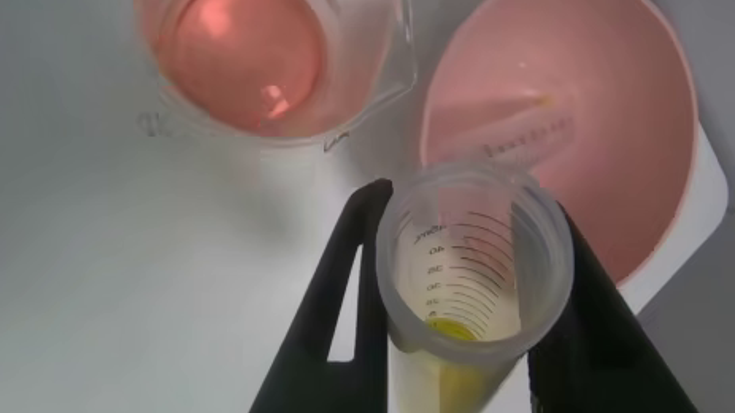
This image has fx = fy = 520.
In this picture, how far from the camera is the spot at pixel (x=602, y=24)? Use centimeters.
It's roughly 24.1 cm from the lens.

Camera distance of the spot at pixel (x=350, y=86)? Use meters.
The depth is 0.265 m.

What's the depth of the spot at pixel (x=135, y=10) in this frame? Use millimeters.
234 mm from the camera.

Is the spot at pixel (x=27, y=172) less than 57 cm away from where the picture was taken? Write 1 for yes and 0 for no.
1

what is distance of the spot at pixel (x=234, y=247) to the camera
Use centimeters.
That's 26.0 cm.

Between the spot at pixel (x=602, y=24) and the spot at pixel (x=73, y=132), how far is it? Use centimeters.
Around 24.6 cm, point to point.

